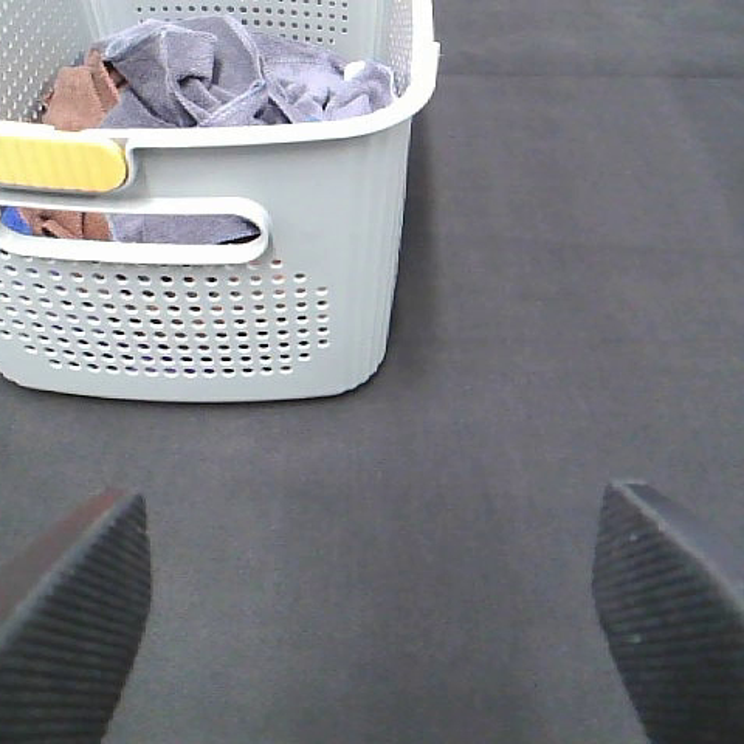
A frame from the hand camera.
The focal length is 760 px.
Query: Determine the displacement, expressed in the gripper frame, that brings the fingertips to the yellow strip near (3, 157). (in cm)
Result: left 13.4cm, up 3.3cm, forward 19.4cm
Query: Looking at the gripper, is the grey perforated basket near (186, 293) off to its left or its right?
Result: left
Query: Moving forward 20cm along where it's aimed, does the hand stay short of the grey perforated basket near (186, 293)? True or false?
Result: true
